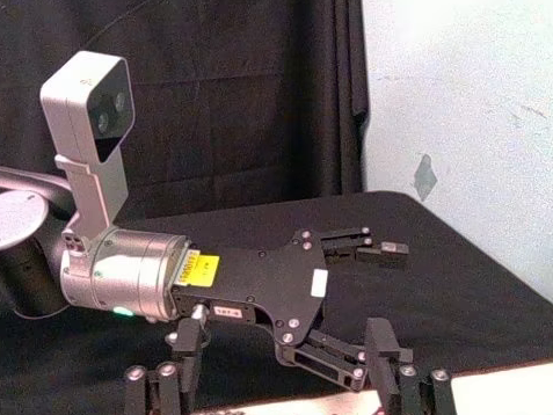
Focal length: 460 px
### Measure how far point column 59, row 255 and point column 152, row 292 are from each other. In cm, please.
Approximately 7.2 centimetres

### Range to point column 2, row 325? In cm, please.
Approximately 50.1 centimetres

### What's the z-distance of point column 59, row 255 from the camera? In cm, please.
Approximately 30.7 centimetres

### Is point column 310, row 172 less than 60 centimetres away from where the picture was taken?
No

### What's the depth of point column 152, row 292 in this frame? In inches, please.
Approximately 11.6 inches

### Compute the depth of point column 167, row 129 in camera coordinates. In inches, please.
Approximately 33.6 inches

